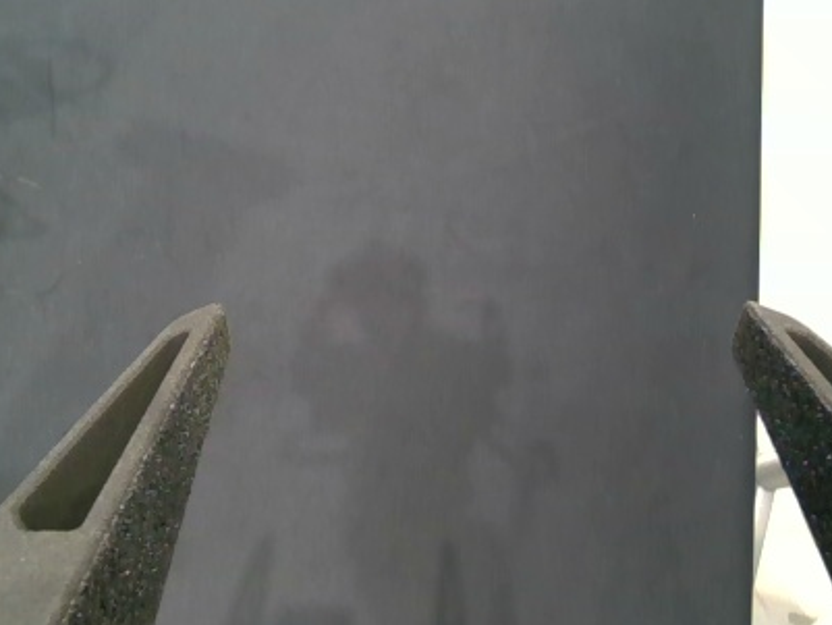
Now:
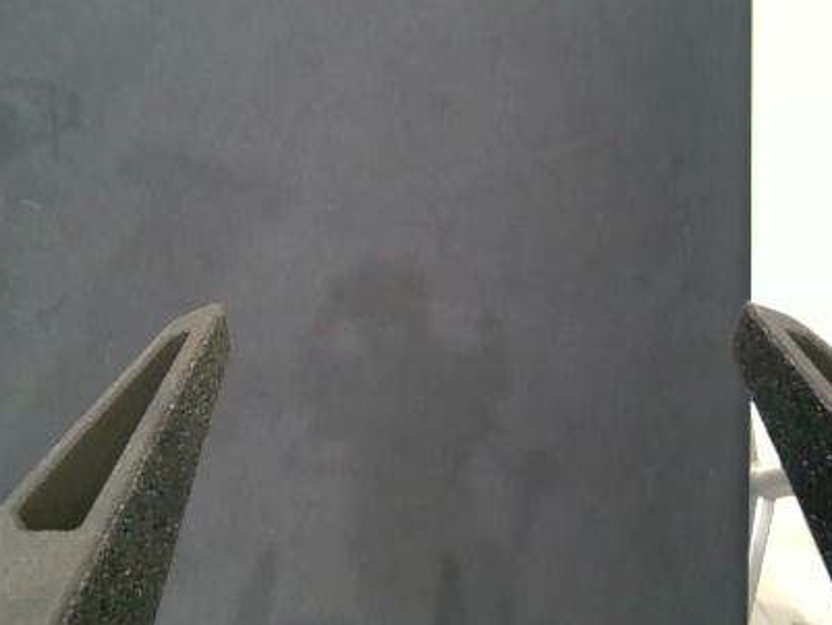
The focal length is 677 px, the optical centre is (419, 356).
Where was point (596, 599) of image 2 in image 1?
[597, 589]
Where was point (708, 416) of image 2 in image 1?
[713, 406]
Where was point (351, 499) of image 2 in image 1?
[352, 486]
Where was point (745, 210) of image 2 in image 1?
[755, 198]
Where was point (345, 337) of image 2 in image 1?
[347, 321]
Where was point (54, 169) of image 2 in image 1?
[52, 146]
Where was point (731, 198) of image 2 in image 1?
[740, 185]
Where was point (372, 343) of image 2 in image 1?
[374, 328]
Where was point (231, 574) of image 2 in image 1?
[229, 560]
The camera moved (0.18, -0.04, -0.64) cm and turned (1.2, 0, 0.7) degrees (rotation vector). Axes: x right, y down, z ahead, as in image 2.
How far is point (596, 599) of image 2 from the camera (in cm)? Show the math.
Same point in image 1: (597, 589)
Lens distortion: small
Corrected for the turn = (597, 589) rotated by (-1.2, 0, -0.7) degrees = (601, 603)
Disparity in x = 601 − 596 = 5 px, too small to triangulate
Depth by eye ≈ 40.7 cm
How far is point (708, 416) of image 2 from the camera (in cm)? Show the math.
Same point in image 1: (713, 406)
Lens distortion: small
Corrected for the turn = (713, 406) rotated by (-1.2, 0, -0.7) degrees = (714, 417)
Disparity in x = 714 − 708 = 6 px, too small to triangulate
Depth by eye ≈ 46.0 cm
